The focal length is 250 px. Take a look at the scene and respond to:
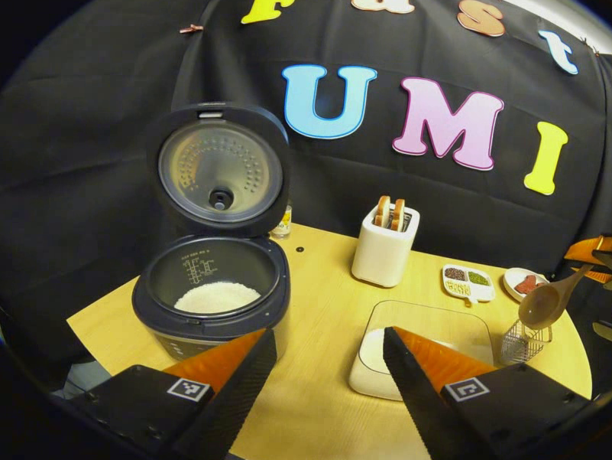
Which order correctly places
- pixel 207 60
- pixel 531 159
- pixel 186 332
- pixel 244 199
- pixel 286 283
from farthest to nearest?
pixel 207 60, pixel 531 159, pixel 244 199, pixel 286 283, pixel 186 332

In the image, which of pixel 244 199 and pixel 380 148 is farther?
pixel 380 148

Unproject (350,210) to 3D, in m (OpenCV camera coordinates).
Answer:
(0.155, -0.076, 0.845)

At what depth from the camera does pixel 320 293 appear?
0.549 metres

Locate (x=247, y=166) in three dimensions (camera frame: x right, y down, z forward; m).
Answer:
(-0.093, -0.111, 0.364)

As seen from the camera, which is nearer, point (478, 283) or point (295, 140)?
point (478, 283)

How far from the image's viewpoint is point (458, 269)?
24.33 inches

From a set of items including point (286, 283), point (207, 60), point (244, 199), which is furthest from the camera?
point (207, 60)

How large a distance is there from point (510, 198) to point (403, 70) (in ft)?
2.043

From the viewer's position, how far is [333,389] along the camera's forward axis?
310 millimetres

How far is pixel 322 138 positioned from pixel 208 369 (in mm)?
822

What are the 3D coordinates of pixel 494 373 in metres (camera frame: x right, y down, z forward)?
(0.071, 0.066, 0.058)

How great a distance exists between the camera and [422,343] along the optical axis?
0.356ft

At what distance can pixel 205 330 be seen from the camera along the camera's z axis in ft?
0.829

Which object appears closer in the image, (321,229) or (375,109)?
(375,109)

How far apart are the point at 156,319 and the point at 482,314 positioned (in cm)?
65.7

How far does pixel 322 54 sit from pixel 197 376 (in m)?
0.966

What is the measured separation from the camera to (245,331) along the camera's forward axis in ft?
0.852

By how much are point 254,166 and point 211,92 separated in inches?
30.79

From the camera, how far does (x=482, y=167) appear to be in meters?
0.625

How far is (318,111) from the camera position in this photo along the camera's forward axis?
74.5 cm

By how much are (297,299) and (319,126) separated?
0.625m

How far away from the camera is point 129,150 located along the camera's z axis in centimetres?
72.3
